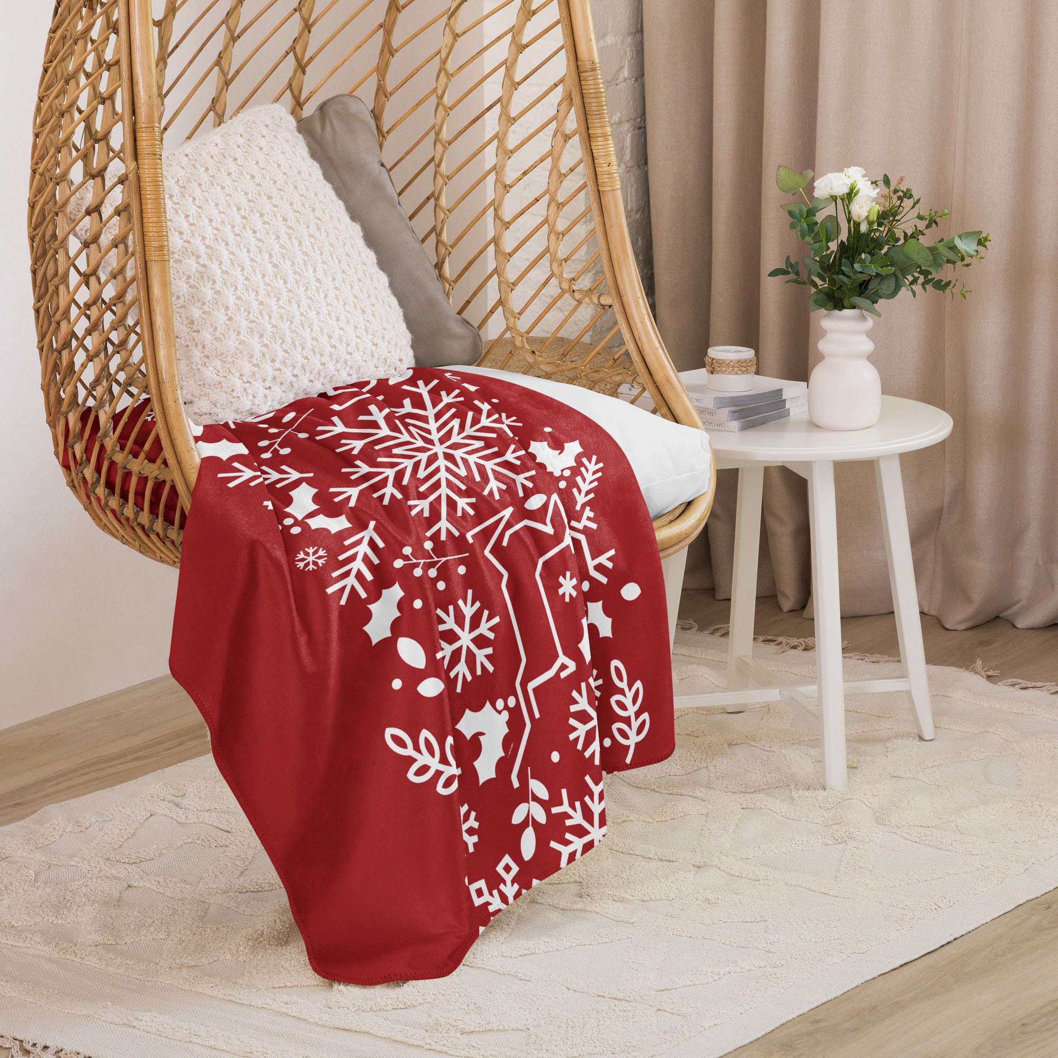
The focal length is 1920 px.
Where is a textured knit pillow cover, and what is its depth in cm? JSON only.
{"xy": [271, 273], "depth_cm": 272.9}
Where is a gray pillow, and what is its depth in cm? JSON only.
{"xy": [388, 228], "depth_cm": 295.3}
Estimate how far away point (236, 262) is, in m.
2.70
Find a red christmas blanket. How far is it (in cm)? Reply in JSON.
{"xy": [420, 651], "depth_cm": 249.1}
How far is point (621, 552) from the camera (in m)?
2.68
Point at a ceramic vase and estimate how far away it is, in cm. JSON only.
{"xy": [845, 374], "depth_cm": 301.0}
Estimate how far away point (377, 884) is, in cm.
247.7
